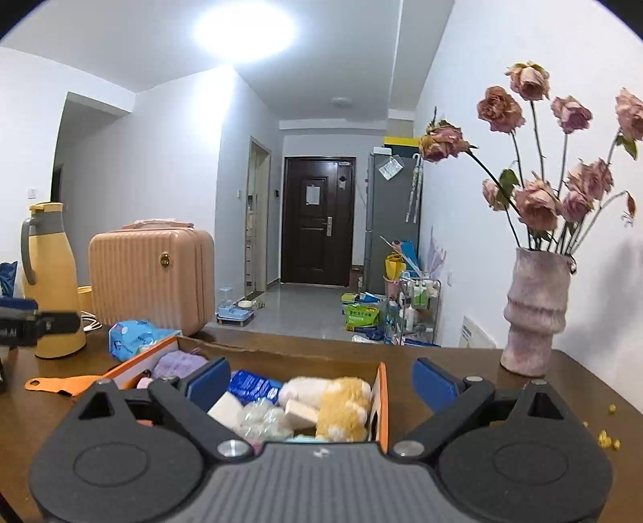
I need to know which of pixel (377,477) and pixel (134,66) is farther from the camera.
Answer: Pixel (134,66) sits farther back.
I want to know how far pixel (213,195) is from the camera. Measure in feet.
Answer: The depth is 8.5 feet.
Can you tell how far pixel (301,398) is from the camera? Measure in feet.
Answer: Roughly 1.1 feet from the viewpoint.
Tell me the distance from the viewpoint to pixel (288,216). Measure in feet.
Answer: Depth: 15.5 feet.
